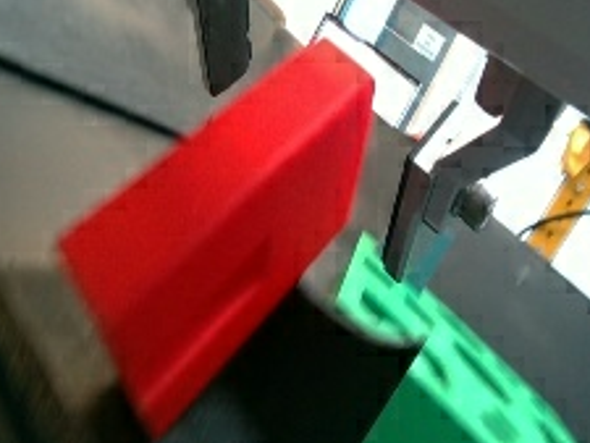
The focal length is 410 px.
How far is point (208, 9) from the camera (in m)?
0.144
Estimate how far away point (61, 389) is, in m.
0.127
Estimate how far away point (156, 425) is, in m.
0.130
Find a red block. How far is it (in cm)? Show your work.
Pixel: (177, 271)
Edges: (106, 341), (368, 80)
Size in pixels = √((368 - 106)² + (341 - 80)²) = 370 px
Physical size ≈ 9.5 cm
Distance from the camera = focal length × physical size / size in pixels = 410 × 9.5 / 370 = 10.5 cm
